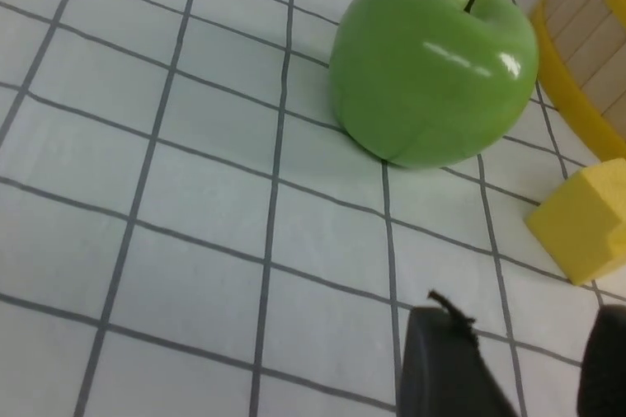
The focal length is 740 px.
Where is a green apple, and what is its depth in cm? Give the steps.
Location: (434, 58)
Endpoints: (346, 12), (512, 123)
Span in pixels = √((512 − 346)² + (123 − 12)²) = 200 px
Physical span ≈ 7.7 cm
Distance = focal length × physical span / span in pixels = 740 × 7.7 / 200 = 28.5 cm
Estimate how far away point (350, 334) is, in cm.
25.1
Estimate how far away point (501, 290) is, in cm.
29.2
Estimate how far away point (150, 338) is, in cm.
22.2
